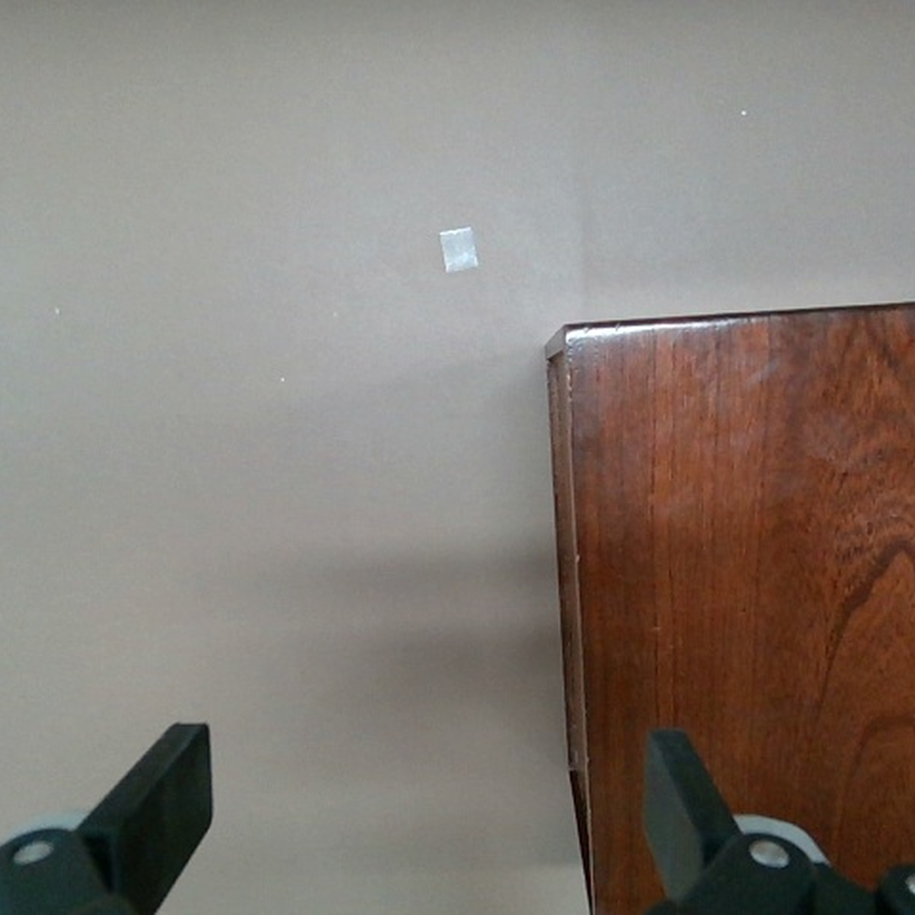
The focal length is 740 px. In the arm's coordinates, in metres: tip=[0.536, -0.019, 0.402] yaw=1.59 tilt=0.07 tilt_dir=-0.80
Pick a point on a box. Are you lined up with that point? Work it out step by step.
Box: at (835, 610)
Going straight down, the gripper lands at: (490, 475)
Error right in the picture: about 0.173 m
Error up in the picture: about -0.037 m
Picture right, in the arm's axes = (cos(yaw), sin(yaw)) = (cos(1.59), sin(1.59)) = (-0.019, 1.000)
Picture up, in the arm's axes = (-sin(yaw), cos(yaw)) = (-1.000, -0.019)
Move = error right * picture right + error up * picture up = 0.173 * (-0.019, 1.000) + (-0.037) * (-1.000, -0.019) = (0.034, 0.174) m
New position = tip + move = (0.536, -0.019) + (0.034, 0.174) = (0.570, 0.155) m
Length of the move = sqrt(0.034^2 + 0.174^2) = 0.177 m
Lined up (within 0.02 m)? 0.177 >= 0.02, so no
